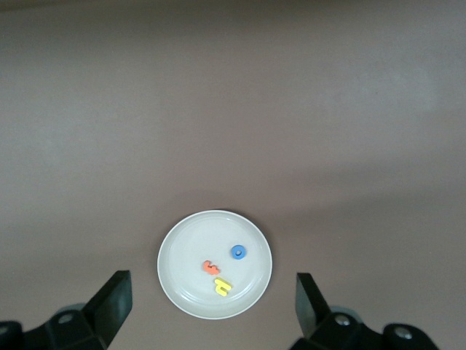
Prompt: The beige plate near column 183, row 252 is to the right of the end effector, true?
A) No
B) Yes
Response: A) No

Prompt: What's the range from the camera to the beige plate near column 183, row 252?
A) 224.2 cm
B) 106.0 cm
C) 50.1 cm
D) 23.7 cm
Response: C) 50.1 cm

